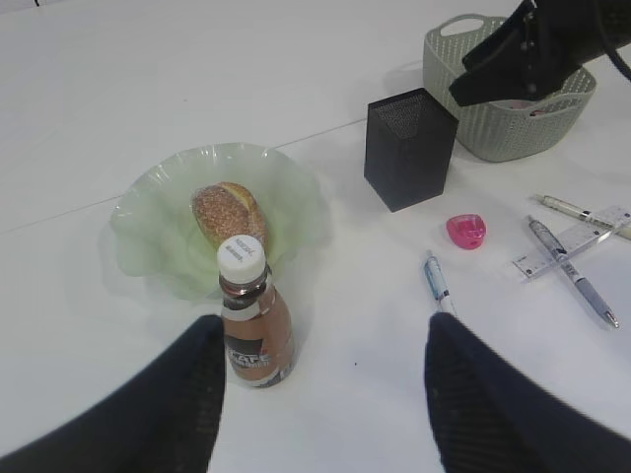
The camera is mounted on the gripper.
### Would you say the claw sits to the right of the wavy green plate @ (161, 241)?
yes

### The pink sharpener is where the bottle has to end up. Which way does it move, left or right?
right

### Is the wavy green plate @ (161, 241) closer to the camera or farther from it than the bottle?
farther

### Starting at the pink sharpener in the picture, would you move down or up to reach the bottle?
down

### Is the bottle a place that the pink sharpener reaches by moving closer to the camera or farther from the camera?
closer

